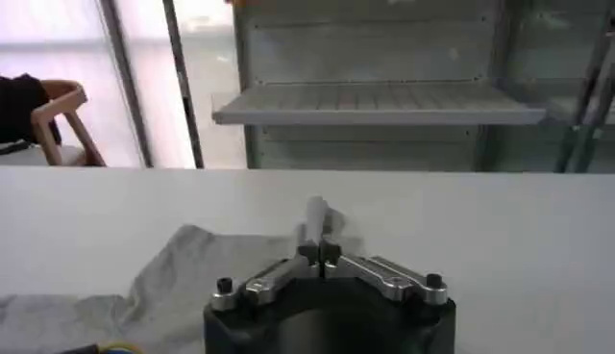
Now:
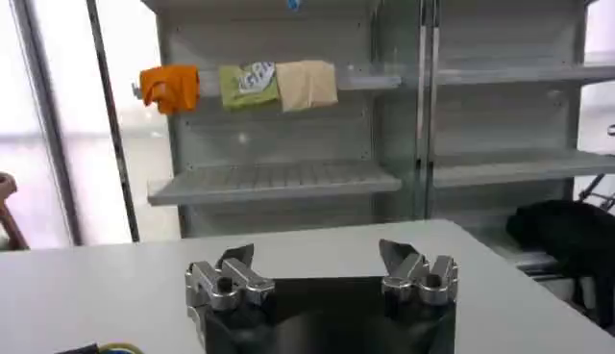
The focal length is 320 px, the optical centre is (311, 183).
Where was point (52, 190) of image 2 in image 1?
[120, 103]
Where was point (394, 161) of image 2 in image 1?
[529, 83]
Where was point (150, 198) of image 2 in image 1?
[214, 114]
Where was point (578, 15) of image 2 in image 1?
out of view
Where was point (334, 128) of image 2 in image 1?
[443, 36]
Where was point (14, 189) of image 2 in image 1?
[84, 100]
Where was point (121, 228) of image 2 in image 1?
[186, 148]
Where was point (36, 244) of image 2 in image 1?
[111, 157]
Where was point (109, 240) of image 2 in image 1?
[175, 159]
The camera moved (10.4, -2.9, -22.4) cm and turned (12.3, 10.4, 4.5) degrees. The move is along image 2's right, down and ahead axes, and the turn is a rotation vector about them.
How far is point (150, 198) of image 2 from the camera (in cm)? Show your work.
Same point in image 1: (214, 114)
Lens distortion: small
Corrected for the turn = (214, 114) rotated by (-12.3, -10.4, -4.5) degrees = (146, 192)
Shift in y = 192 - 198 = -6 px, too small to triangulate
Depth ≈ 109.5 cm
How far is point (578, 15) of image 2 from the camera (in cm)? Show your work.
Same point in image 1: out of view, so can't triangulate
Depth ≈ 141.7 cm
